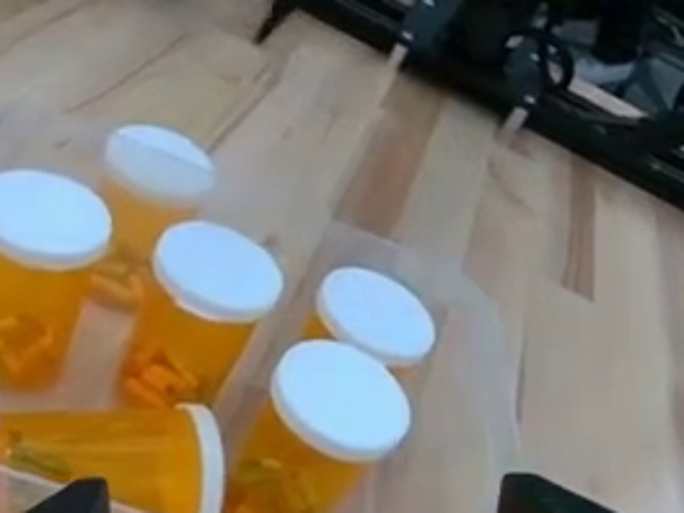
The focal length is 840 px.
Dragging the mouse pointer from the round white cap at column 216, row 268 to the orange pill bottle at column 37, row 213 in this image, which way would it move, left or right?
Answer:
Left.
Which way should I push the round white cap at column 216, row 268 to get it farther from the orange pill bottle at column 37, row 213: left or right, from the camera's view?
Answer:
Right.
